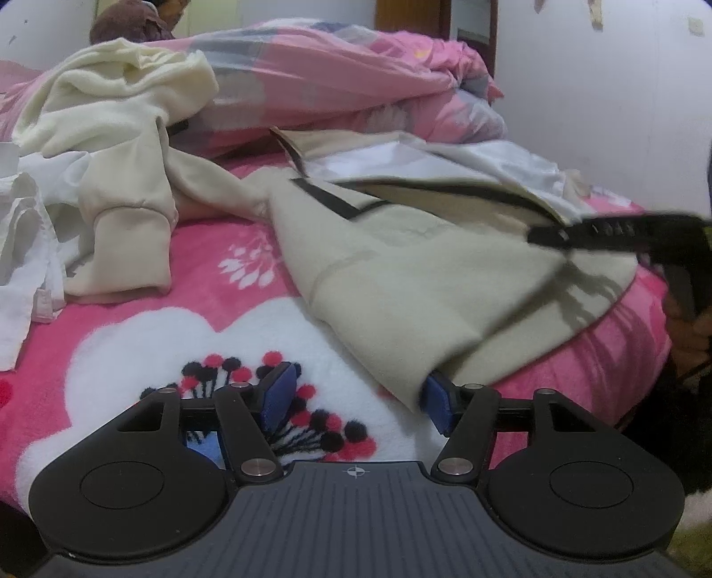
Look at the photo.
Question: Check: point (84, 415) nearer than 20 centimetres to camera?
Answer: Yes

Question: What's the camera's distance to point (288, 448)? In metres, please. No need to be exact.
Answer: 0.13

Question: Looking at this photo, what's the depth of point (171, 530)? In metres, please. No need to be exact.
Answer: 0.04

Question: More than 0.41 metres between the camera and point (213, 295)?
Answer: No

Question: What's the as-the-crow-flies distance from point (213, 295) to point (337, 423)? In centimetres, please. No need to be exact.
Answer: 13

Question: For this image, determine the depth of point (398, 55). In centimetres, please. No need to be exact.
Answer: 65

